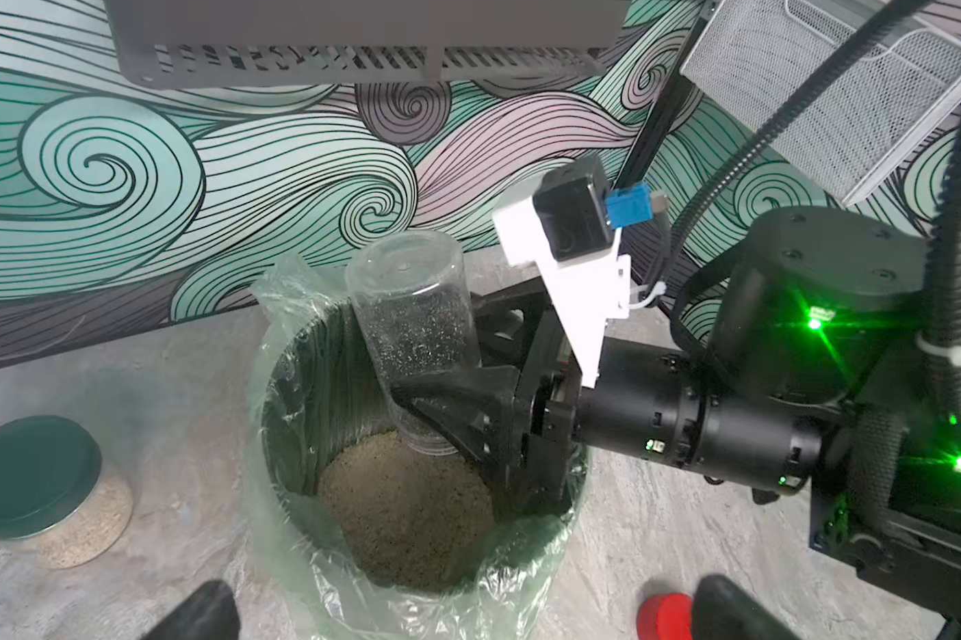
**Question:** Find the left/right offset of the dark green lid @ (27, 474) relative to the tips of the gripper. I need it in m.
**Answer:** left 0.317 m

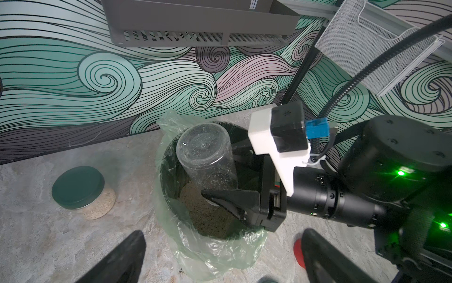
**Question:** Find the left/right offset of the dark green lid @ (77, 188) relative to the tips of the gripper. I need it in m.
**Answer:** left 0.298 m

